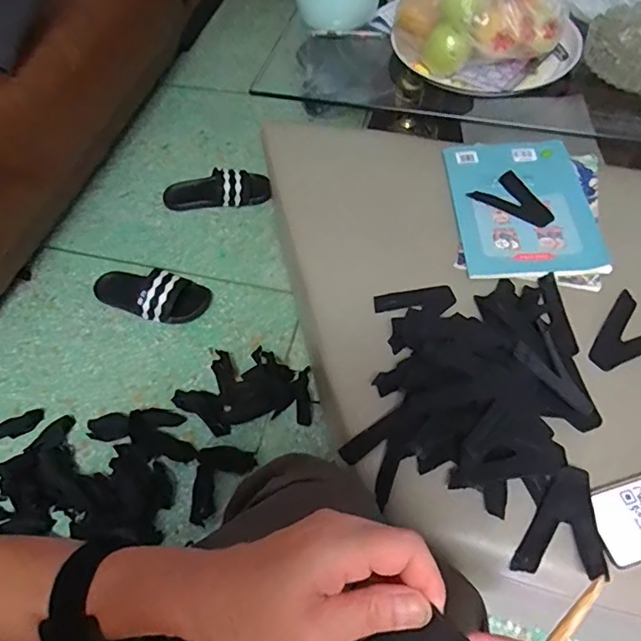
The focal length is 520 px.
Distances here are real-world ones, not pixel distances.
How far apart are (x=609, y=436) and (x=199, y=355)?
0.730 meters

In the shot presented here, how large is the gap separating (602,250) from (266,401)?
0.604 meters

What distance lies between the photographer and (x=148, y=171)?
129.8cm

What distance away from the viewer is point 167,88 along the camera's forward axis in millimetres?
1436

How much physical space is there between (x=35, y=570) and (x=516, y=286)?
1.972 ft

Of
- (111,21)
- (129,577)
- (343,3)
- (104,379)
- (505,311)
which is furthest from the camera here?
(111,21)

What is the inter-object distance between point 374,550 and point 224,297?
916mm

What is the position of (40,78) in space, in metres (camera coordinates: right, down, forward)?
(-0.525, -0.454, 0.974)

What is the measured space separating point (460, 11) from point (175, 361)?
78.3cm

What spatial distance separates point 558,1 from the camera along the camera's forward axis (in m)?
0.811

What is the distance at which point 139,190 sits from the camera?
127.2cm

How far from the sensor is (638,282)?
2.241ft

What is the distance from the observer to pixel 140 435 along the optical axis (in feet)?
3.118

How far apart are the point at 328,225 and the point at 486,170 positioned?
255mm

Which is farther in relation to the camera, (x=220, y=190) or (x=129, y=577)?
(x=220, y=190)

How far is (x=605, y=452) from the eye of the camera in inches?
22.10

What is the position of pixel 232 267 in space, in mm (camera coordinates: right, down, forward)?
(-195, -117, 1147)

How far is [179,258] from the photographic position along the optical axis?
1.165 meters

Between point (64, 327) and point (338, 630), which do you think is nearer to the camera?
point (338, 630)

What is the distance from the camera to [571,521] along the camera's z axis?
0.518 meters

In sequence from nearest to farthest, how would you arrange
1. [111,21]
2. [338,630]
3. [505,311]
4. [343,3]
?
[338,630], [505,311], [343,3], [111,21]

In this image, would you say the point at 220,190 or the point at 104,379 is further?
the point at 220,190

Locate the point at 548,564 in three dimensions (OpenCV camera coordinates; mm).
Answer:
(224, 239, 509)
